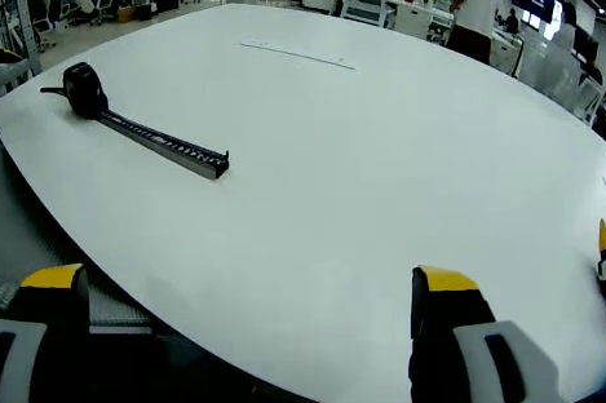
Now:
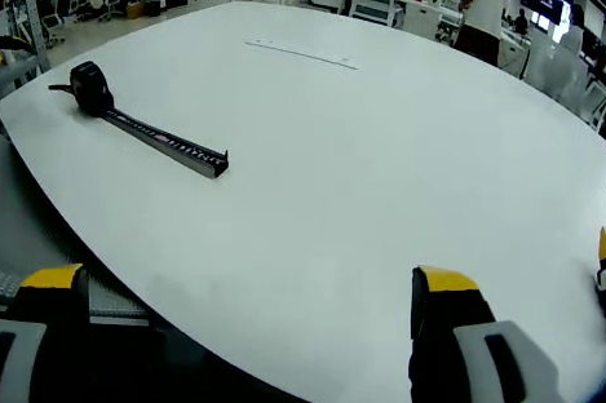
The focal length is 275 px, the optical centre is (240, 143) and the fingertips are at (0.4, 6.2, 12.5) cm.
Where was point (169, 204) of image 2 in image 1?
[168, 207]
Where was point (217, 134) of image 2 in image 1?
[215, 135]
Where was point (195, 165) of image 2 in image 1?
[194, 167]
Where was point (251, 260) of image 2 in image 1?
[255, 262]
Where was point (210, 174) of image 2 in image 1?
[209, 175]
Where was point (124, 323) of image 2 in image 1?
[126, 332]
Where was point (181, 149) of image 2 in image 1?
[179, 150]
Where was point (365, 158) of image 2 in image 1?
[365, 156]
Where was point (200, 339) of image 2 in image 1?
[207, 345]
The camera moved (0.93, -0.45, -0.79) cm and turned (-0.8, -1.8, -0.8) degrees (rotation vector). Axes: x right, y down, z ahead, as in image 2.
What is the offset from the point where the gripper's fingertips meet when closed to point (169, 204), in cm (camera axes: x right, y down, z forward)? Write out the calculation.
Match in image 1: (168, 207)
Lens distortion: small
Corrected for the turn = (168, 207) rotated by (0.8, 1.8, 0.8) degrees = (177, 202)
Shift in x = 177 - 169 = 8 px, too small to triangulate
Estimated depth ≈ 28.2 cm
Right of the camera ≈ -7.5 cm
Down from the camera ≈ 6.6 cm
From the fingertips = (right, down, depth) - fingertips = (-7.5, 6.6, 28.2) - (0.4, 6.2, 12.5) = (-7.9, 0.4, 15.7) cm
Between the fingers? no
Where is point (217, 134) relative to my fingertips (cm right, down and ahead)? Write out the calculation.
Match in image 1: (215, 135)
Lens distortion: small
Corrected for the turn = (215, 135) rotated by (0.8, 1.8, 0.8) degrees = (224, 131)
Shift in x = 224 - 217 = 7 px, too small to triangulate
Estimated depth ≈ 38.0 cm
Right of the camera = (x - centre x) * depth / focal length = (217 - 240) * 38.0 / 275 = -3.2 cm
Down from the camera = (y - centre y) * depth / focal length = (134 - 143) * 38.0 / 275 = -1.2 cm
From the fingertips = (right, down, depth) - fingertips = (-3.2, -1.2, 38.0) - (0.4, 6.2, 12.5) = (-3.6, -7.4, 25.5) cm
Between the fingers? no
